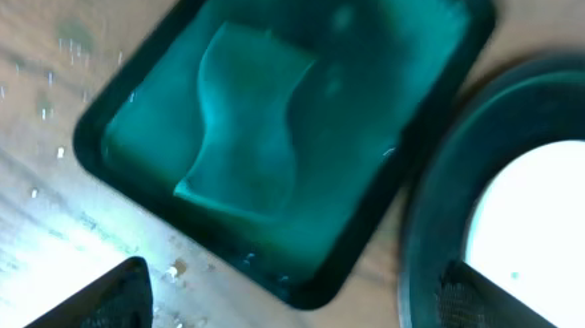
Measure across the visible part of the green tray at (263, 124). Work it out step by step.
True span ≈ 20.8 cm
Edge pixels: (180, 0), (422, 161)
Span in pixels = √((422 − 180)² + (161 − 0)²) = 291 px
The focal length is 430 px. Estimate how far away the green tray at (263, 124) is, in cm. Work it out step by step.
Depth = focal length × true span ÷ span in pixels = 430 × 20.8 ÷ 291 = 30.7 cm
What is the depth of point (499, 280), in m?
0.336
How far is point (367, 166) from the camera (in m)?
0.319
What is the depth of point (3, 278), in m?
0.259
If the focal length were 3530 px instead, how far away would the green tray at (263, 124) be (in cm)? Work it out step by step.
Depth = focal length × true span ÷ span in pixels = 3530 × 20.8 ÷ 291 = 252.3 cm
